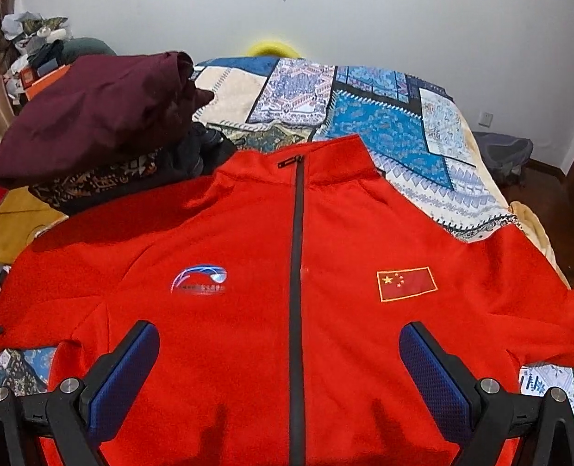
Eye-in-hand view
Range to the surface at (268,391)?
19.0 cm
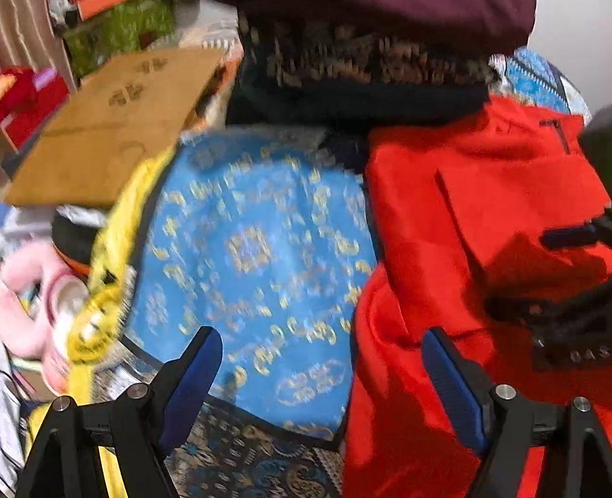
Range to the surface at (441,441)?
11.4 cm
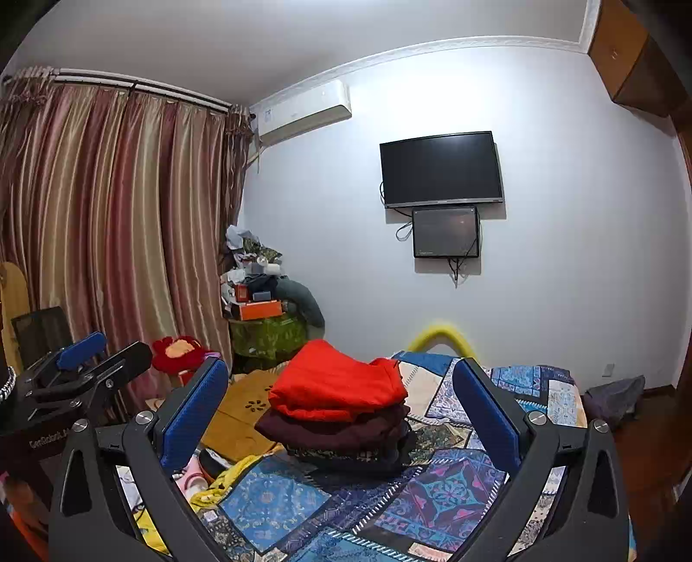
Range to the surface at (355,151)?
169.4 cm
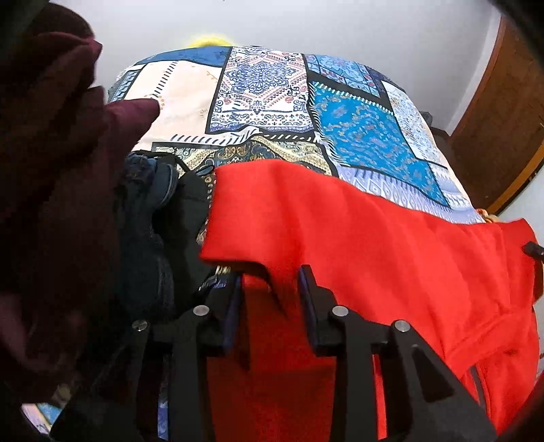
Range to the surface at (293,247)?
12.3 cm
